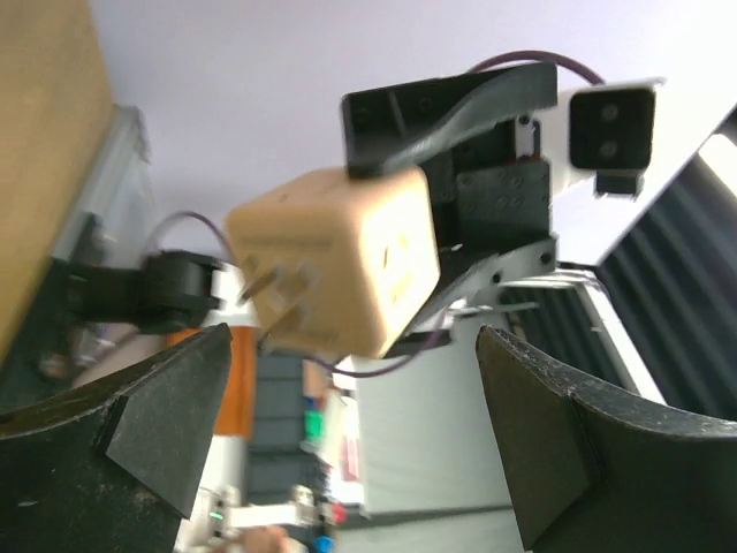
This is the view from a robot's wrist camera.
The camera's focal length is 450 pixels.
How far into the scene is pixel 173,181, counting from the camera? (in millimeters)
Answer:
The camera is 758 mm from pixel 173,181.
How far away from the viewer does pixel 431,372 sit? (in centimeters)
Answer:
About 340.3 cm from the camera.
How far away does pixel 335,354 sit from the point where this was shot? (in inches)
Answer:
6.0 in, roughly.
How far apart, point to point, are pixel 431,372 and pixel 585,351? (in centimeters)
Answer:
That's roughly 108.5 cm.
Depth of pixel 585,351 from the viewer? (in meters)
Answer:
Maybe 3.037 m.
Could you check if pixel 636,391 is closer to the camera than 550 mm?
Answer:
Nope
